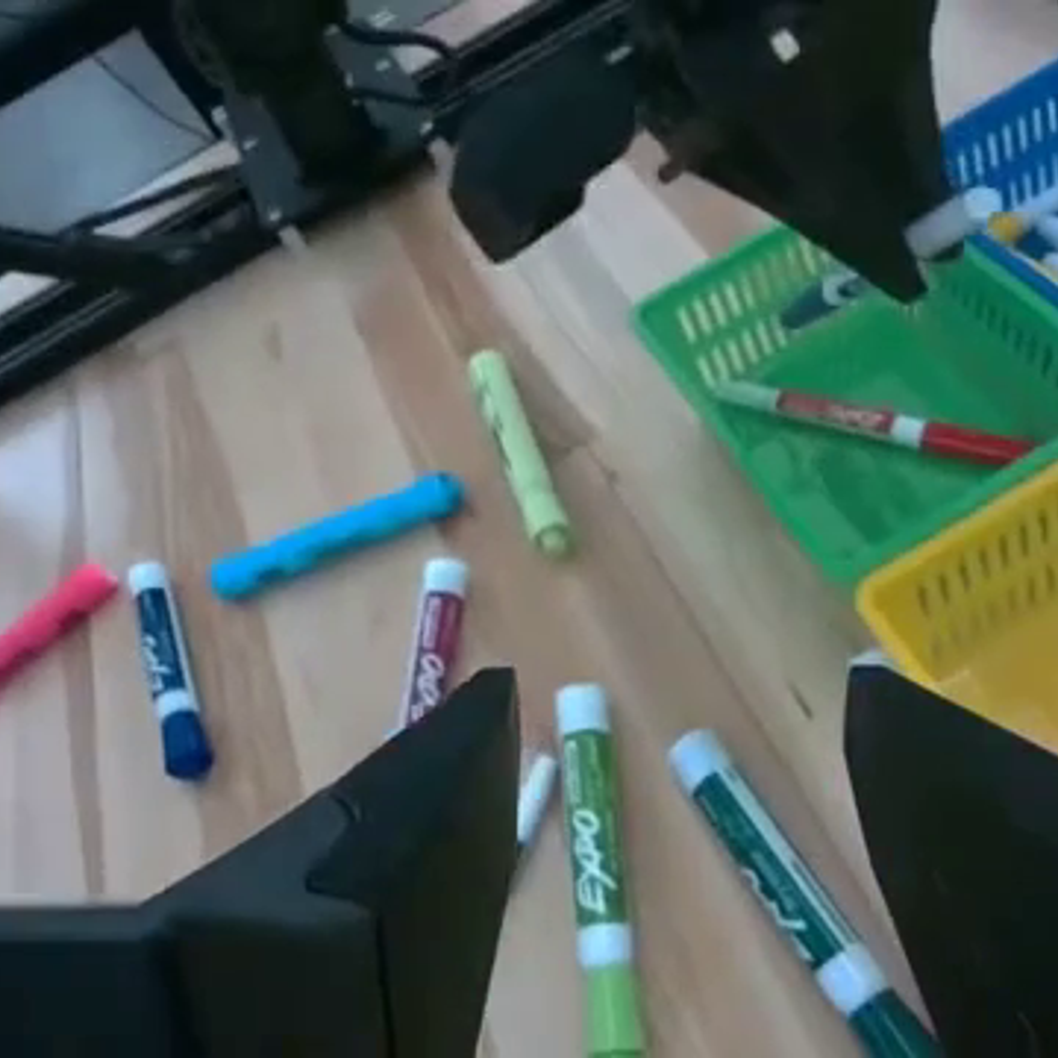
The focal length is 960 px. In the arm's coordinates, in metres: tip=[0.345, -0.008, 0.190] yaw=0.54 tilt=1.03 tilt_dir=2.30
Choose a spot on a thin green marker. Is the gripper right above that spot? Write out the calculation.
Thin green marker: at (794, 906)
Spot straight below the gripper: (848, 1007)
Gap right in the image ≈ -0.010 m
Gap up in the image ≈ 0.027 m
Image right, in the arm's axes = (cos(yaw), sin(yaw)) = (cos(0.54), sin(0.54)) = (0.858, 0.514)
Image up, in the arm's axes = (-sin(yaw), cos(yaw)) = (-0.514, 0.858)
Move = gap right × image right + gap up × image up = -0.010 × (0.858, 0.514) + 0.027 × (-0.514, 0.858) = (-0.022, 0.018) m
Target = tip + move = (0.345, -0.008) + (-0.022, 0.018) = (0.323, 0.010) m
Distance to move = √((-0.022)² + 0.018²) = 0.028 m
Lined up (within 0.02 m)? 0.028 ≥ 0.02, so no
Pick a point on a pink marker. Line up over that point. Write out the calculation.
Pink marker: at (89, 589)
Spot straight below the gripper: (848, 1007)
Gap right in the image ≈ -0.328 m
Gap up in the image ≈ 0.204 m
Image right, in the arm's axes = (cos(yaw), sin(yaw)) = (cos(0.54), sin(0.54)) = (0.858, 0.514)
Image up, in the arm's axes = (-sin(yaw), cos(yaw)) = (-0.514, 0.858)
Move = gap right × image right + gap up × image up = -0.328 × (0.858, 0.514) + 0.204 × (-0.514, 0.858) = (-0.386, 0.006) m
Target = tip + move = (0.345, -0.008) + (-0.386, 0.006) = (-0.041, -0.002) m
Distance to move = √((-0.386)² + 0.006²) = 0.386 m
Lined up before the move (within 0.02 m)? 0.386 ≥ 0.02, so no
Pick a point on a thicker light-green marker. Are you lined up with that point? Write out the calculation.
Thicker light-green marker: at (603, 936)
Spot straight below the gripper: (848, 1007)
Gap right in the image ≈ -0.069 m
Gap up in the image ≈ 0.024 m
Image right, in the arm's axes = (cos(yaw), sin(yaw)) = (cos(0.54), sin(0.54)) = (0.858, 0.514)
Image up, in the arm's axes = (-sin(yaw), cos(yaw)) = (-0.514, 0.858)
Move = gap right × image right + gap up × image up = -0.069 × (0.858, 0.514) + 0.024 × (-0.514, 0.858) = (-0.072, -0.015) m
Target = tip + move = (0.345, -0.008) + (-0.072, -0.015) = (0.273, -0.023) m
Distance to move = √((-0.072)² + (-0.015)²) = 0.074 m
Lined up (within 0.02 m)? 0.074 ≥ 0.02, so no
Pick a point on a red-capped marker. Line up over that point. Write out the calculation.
Red-capped marker: at (865, 421)
Spot straight below the gripper: (848, 1007)
Gap right in the image ≈ 0.038 m
Gap up in the image ≈ 0.201 m
Image right, in the arm's axes = (cos(yaw), sin(yaw)) = (cos(0.54), sin(0.54)) = (0.858, 0.514)
Image up, in the arm's axes = (-sin(yaw), cos(yaw)) = (-0.514, 0.858)
Move = gap right × image right + gap up × image up = 0.038 × (0.858, 0.514) + 0.201 × (-0.514, 0.858) = (-0.071, 0.192) m
Target = tip + move = (0.345, -0.008) + (-0.071, 0.192) = (0.274, 0.184) m
Distance to move = √((-0.071)² + 0.192²) = 0.205 m
Lined up before the move (within 0.02 m)? 0.205 ≥ 0.02, so no
